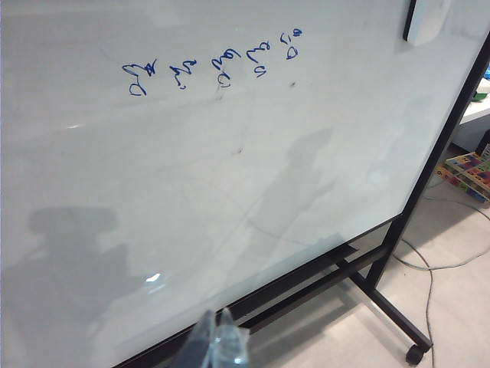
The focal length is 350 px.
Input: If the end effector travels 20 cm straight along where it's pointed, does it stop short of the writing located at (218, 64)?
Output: yes
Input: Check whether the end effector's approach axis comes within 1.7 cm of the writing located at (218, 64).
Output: no
